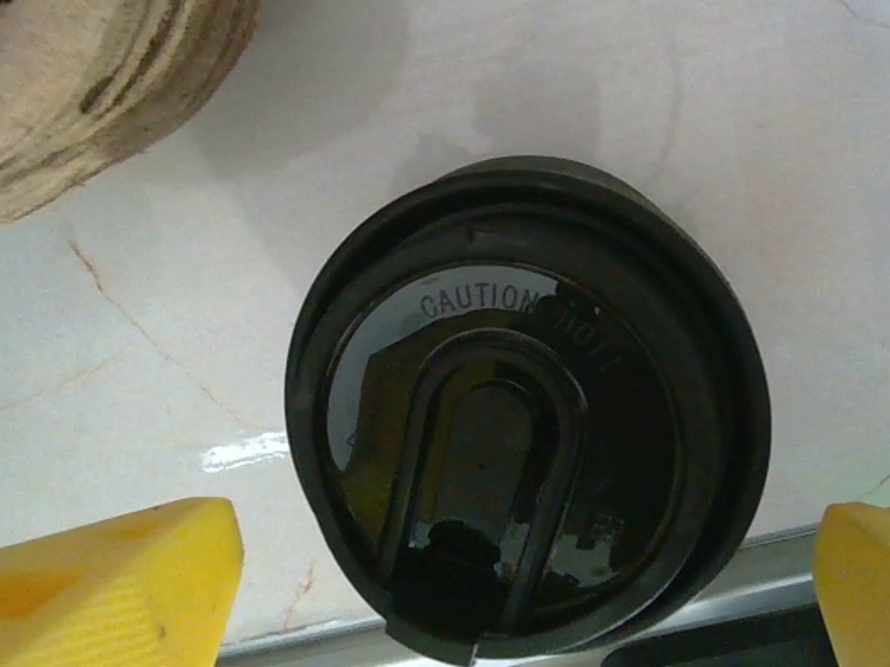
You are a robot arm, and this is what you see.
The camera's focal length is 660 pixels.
Input: What is the full left/right, up/down, forward/back move of the jaws toward the black coffee lid at [523, 423]? Roughly is fine.
Output: Left 0 cm, up 1 cm, forward 2 cm
